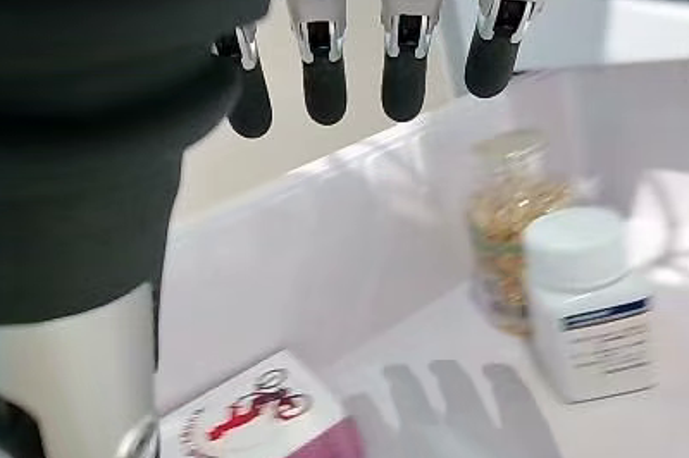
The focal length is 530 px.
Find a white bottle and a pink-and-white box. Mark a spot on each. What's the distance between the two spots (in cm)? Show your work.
White bottle: pixel (588, 303), depth: about 20.7 cm
Pink-and-white box: pixel (264, 441), depth: about 21.5 cm
Difference in the image plane: about 14.0 cm
Depth difference = 21.5 - 20.7 = 0.8 cm
Total distance = sqrt(difference in the image plane^2 + depth difference^2) = sqrt(14.0^2 + 0.8^2) = 14.0 cm
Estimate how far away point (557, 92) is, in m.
0.31
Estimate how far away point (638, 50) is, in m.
0.23
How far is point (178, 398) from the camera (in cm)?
25.7
